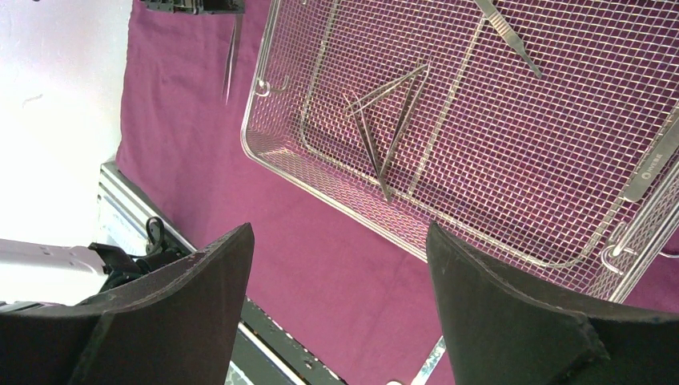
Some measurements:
Operator: Is point (454,50) out past 70 centimetres from the camera?
Robot: No
Operator: Guess how far point (54,164) is from the lens. Round it. Write numbers in words.
Robot: Sixty-four centimetres
Operator: Please give distance of point (171,207) from point (66,160). Round it. Write numbers in words.
Robot: Twenty-seven centimetres
Operator: How far from point (54,164) is point (608,268)? Round it. Write numbers in words.
Robot: Eighty-three centimetres
Operator: Can you tell if point (171,207) is more than 24 centimetres away from the camera?
Robot: Yes
